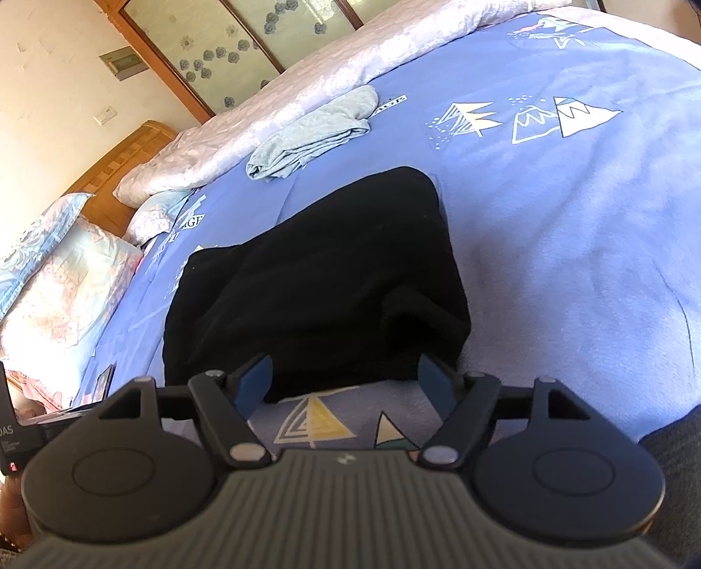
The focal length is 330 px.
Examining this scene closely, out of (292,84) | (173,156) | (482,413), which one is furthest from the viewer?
(173,156)

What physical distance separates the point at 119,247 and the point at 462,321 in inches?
45.60

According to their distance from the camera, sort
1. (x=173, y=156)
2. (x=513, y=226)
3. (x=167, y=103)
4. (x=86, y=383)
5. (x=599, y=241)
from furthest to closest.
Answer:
1. (x=167, y=103)
2. (x=173, y=156)
3. (x=86, y=383)
4. (x=513, y=226)
5. (x=599, y=241)

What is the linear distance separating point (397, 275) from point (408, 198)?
67mm

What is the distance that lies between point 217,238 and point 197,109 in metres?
2.11

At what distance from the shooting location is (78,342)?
26.91 inches

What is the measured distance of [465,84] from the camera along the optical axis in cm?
48.0

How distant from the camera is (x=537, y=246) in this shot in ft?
0.71

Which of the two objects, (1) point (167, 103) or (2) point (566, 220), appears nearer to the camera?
(2) point (566, 220)

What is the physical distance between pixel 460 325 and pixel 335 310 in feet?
0.30

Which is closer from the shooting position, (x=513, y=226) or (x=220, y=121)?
(x=513, y=226)

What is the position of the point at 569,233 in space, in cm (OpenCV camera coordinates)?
(16.8, -3.9, 20.3)

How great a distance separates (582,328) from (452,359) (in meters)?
0.09

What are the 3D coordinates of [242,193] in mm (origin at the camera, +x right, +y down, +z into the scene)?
(-249, -221, 746)

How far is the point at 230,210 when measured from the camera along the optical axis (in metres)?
0.71

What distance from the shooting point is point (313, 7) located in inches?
63.47

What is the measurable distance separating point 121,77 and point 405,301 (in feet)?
8.13

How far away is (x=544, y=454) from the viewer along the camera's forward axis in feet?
0.17

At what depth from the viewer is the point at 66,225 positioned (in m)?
0.77

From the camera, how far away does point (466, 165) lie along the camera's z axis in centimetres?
33.2

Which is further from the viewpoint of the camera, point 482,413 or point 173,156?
point 173,156

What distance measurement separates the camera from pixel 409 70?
694mm

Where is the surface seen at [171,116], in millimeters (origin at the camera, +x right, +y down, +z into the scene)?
(-1260, -1220, 1904)
